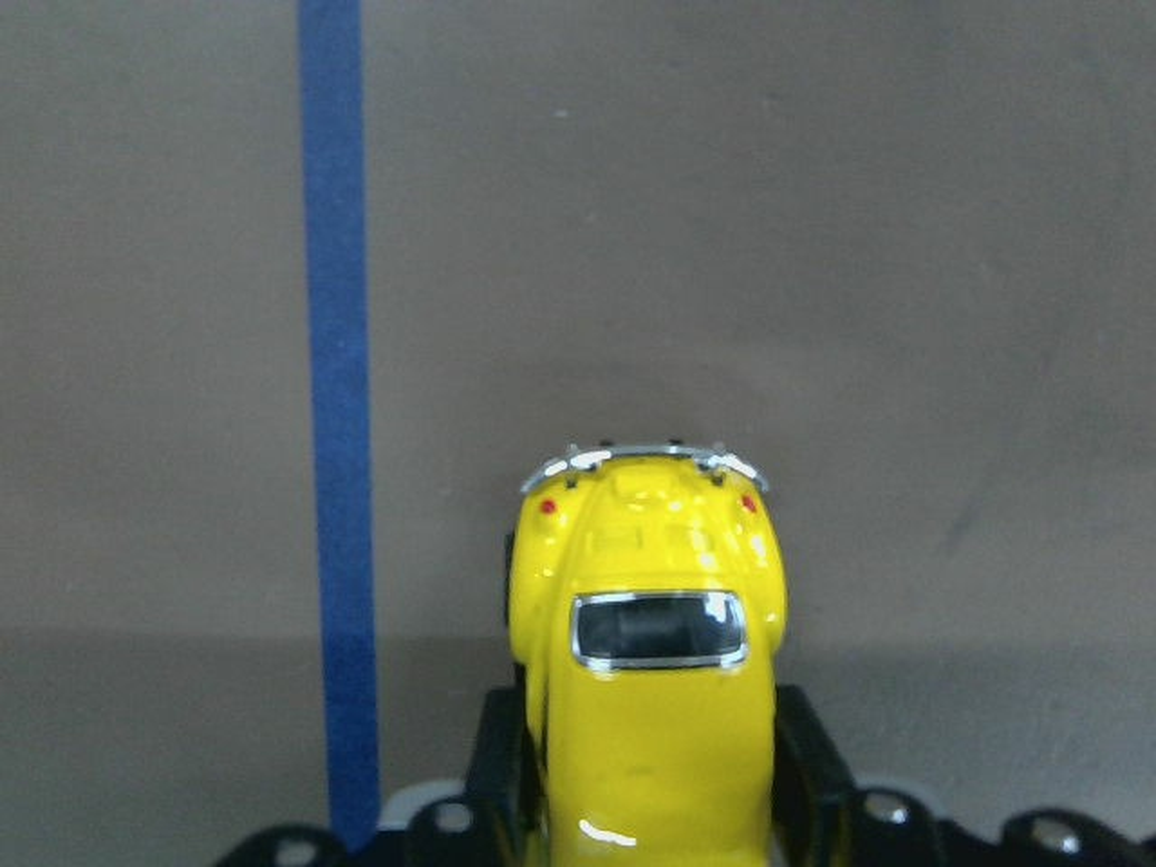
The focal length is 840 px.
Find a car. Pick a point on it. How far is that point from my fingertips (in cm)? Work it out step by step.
Where the fingertips would meet: pixel (643, 738), depth ≈ 16.0 cm
Car: pixel (647, 591), depth ≈ 12.7 cm
Forward = object depth - fingertip depth = 12.7 - 16.0 = -3.3 cm
Right of the fingertips ≈ -0.2 cm
Down from the fingertips ≈ -3.4 cm
Total distance = sqrt(forward^2 + right^2 + down^2) = sqrt((-3.3)^2 + (-0.2)^2 + (-3.4)^2) = 4.7 cm
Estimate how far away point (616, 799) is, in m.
0.124
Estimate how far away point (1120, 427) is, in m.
0.153
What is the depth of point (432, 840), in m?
0.107
